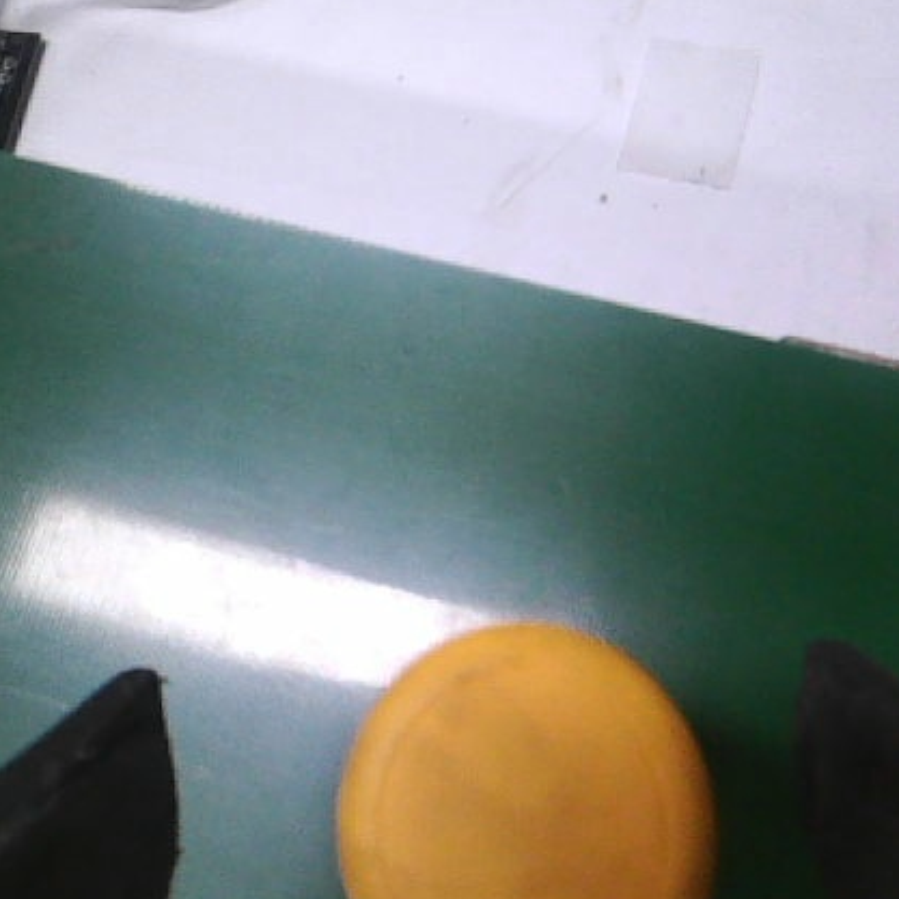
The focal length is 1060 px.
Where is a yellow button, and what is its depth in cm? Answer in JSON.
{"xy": [529, 835], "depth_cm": 12.2}
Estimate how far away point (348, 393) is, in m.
0.199
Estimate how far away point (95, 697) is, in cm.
10.5
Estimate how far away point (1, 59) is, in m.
0.307
